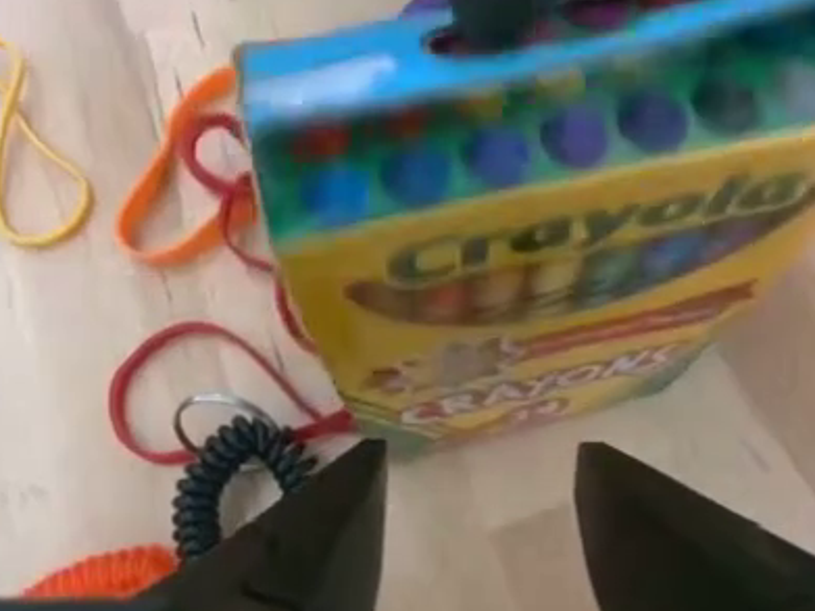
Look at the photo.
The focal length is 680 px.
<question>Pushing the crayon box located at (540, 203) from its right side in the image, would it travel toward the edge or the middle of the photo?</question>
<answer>the middle</answer>
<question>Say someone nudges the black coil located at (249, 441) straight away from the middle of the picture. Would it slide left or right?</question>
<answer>left</answer>
